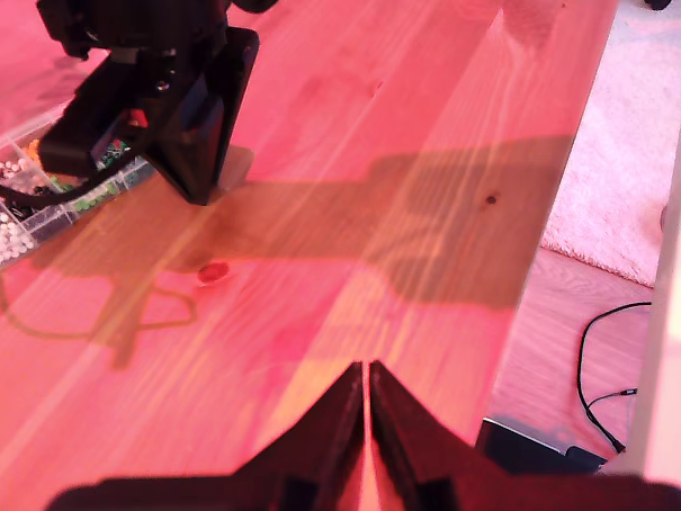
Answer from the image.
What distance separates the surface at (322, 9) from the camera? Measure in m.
Depth: 0.397 m.
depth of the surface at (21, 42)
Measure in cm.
Around 35.6 cm.
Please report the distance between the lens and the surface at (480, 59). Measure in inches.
14.7 in.
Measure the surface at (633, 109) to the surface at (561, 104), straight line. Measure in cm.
Straight line: 135.7 cm.
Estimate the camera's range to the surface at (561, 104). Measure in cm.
It's roughly 35.2 cm from the lens.
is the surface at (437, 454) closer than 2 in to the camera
No
